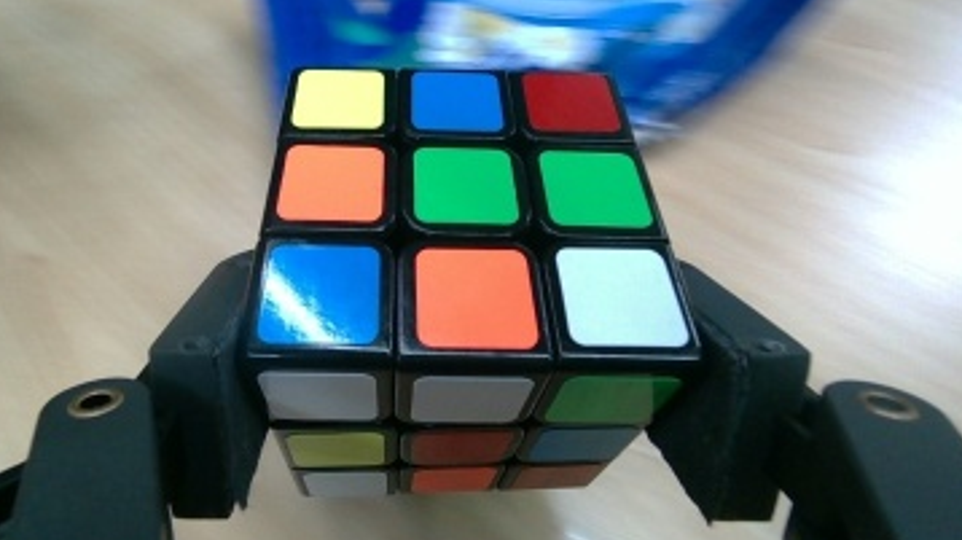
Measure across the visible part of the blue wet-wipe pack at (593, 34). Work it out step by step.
Physical size ≈ 17.8 cm
Edges: (270, 34), (780, 34)
Apparent size = 780 - 270 = 510 px
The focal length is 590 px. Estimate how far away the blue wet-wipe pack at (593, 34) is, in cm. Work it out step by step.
Distance = focal length · physical size / apparent size = 590 · 17.8 / 510 = 20.6 cm
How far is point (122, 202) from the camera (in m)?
0.19
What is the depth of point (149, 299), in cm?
16.8
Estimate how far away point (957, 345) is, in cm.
15.5
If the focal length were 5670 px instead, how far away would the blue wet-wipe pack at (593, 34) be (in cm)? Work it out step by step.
Distance = focal length · physical size / apparent size = 5670 · 17.8 / 510 = 197.9 cm
